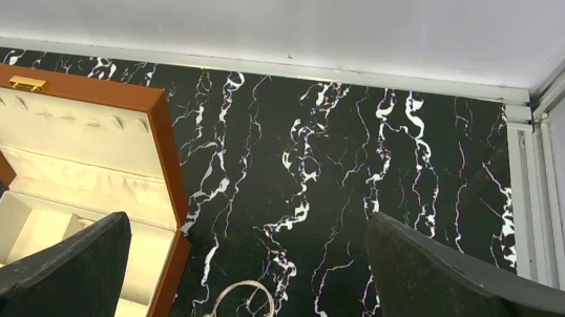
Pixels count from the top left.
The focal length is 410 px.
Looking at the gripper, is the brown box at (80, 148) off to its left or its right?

left

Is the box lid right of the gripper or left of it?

left

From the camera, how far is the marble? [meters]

0.545

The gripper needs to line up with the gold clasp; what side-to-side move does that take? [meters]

left: 0.193

